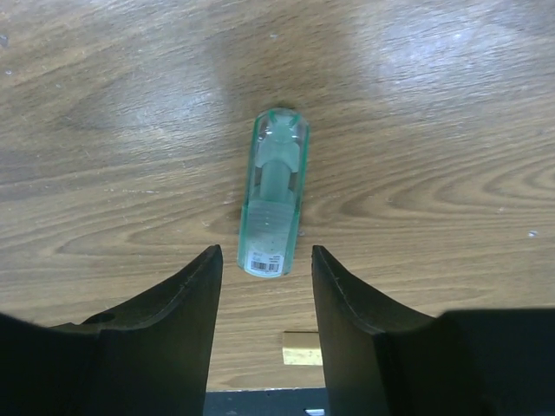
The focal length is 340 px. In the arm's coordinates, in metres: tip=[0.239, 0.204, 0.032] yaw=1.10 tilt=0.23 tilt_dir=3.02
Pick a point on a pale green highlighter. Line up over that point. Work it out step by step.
Pale green highlighter: at (270, 216)
Going straight down, the gripper lands at: (267, 245)
Offset right in the image ≈ 0.003 m
Offset up in the image ≈ 0.017 m
Image right, in the arm's axes = (cos(yaw), sin(yaw)) = (cos(1.10), sin(1.10)) = (0.454, 0.891)
Image up, in the arm's axes = (-sin(yaw), cos(yaw)) = (-0.891, 0.454)
Move = offset right × image right + offset up × image up = 0.003 × (0.454, 0.891) + 0.017 × (-0.891, 0.454) = (-0.014, 0.010) m
New position = tip + move = (0.239, 0.204) + (-0.014, 0.010) = (0.225, 0.214) m
Length of the move = √((-0.014)² + 0.010²) = 0.017 m
Already lined up (within 0.02 m)? 0.017 < 0.02, so yes
